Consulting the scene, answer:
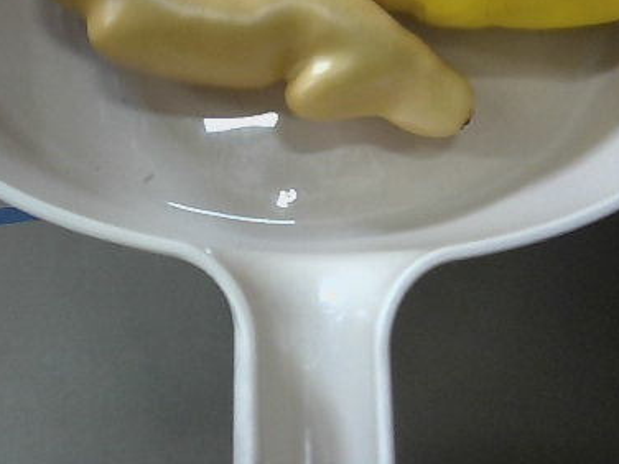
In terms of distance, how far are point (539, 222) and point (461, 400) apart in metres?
0.28

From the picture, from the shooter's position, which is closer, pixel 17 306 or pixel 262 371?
pixel 262 371

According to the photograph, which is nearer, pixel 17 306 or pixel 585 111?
pixel 585 111

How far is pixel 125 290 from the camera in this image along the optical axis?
44.0cm

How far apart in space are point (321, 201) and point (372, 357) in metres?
0.06

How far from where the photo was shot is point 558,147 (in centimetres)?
20.1

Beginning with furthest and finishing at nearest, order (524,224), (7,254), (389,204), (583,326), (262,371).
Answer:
(7,254) > (583,326) > (389,204) > (524,224) > (262,371)

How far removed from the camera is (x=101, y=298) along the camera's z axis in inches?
17.53

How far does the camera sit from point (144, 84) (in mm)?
204

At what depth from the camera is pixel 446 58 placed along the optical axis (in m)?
0.21

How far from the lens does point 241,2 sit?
0.19 meters

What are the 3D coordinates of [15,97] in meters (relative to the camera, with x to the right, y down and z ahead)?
(-0.078, -0.035, 0.197)

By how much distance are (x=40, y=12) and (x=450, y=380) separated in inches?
11.93

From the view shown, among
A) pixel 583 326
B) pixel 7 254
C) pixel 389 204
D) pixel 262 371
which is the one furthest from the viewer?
pixel 7 254

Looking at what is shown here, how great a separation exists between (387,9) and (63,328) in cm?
33.4

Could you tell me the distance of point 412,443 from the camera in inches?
17.60

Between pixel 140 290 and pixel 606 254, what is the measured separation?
0.25 m

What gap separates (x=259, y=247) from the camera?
0.16 m

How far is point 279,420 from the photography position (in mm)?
137

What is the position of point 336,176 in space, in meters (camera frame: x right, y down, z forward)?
(0.007, -0.014, 0.198)

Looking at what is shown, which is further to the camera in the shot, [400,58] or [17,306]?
[17,306]

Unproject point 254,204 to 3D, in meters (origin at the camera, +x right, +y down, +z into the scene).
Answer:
(-0.014, -0.007, 0.196)

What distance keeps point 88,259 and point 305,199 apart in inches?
10.72
